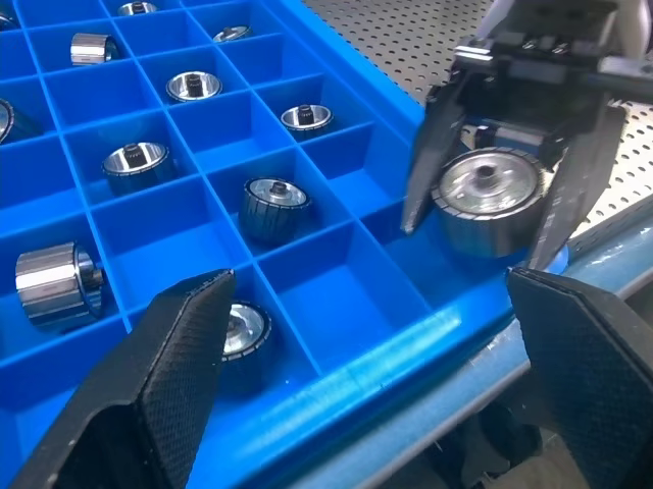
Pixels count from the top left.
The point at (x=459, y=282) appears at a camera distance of 0.207 m.
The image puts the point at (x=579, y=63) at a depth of 0.147 m.
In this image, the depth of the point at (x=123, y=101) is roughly 0.252 m.
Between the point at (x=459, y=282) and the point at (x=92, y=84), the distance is 0.242 m.
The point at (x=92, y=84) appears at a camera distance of 0.239 m.
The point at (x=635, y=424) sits 0.061 m from the camera.
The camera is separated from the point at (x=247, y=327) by 0.157 m.
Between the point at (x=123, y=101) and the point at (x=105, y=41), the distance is 0.042 m.
